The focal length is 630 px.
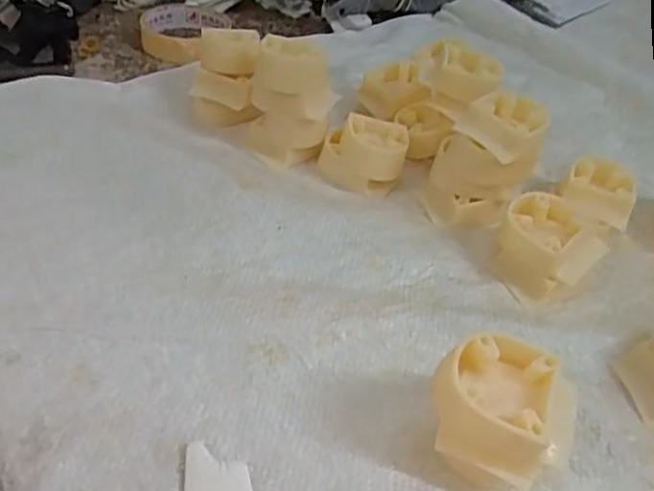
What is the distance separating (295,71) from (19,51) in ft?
1.035

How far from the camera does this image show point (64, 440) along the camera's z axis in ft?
0.963

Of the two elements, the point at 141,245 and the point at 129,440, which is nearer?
the point at 129,440

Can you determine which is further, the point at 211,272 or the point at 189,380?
the point at 211,272

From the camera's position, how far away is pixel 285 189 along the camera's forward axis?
0.457 metres

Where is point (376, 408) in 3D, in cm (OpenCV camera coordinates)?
(2.5, 8.3, 32.5)

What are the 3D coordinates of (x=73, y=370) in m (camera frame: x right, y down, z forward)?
(-0.128, 0.063, 0.321)

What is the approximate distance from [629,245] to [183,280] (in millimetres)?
315

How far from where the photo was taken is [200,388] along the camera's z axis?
32.3cm

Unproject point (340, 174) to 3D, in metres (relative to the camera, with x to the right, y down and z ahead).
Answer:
(0.010, -0.053, 0.469)

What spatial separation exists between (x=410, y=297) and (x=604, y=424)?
126 millimetres

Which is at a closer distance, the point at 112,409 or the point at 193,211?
the point at 112,409

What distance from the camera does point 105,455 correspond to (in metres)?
0.289

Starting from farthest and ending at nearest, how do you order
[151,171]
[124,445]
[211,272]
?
[151,171] > [211,272] > [124,445]

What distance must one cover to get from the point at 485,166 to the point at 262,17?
420 mm

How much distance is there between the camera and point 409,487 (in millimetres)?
295

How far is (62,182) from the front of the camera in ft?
1.394

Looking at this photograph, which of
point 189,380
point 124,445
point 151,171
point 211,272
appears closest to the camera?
point 124,445

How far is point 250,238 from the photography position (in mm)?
409

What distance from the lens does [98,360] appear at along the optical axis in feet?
1.069

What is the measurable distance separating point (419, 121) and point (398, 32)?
0.216 meters

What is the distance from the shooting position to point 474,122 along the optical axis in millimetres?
431

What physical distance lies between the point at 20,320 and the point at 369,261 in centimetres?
20.5
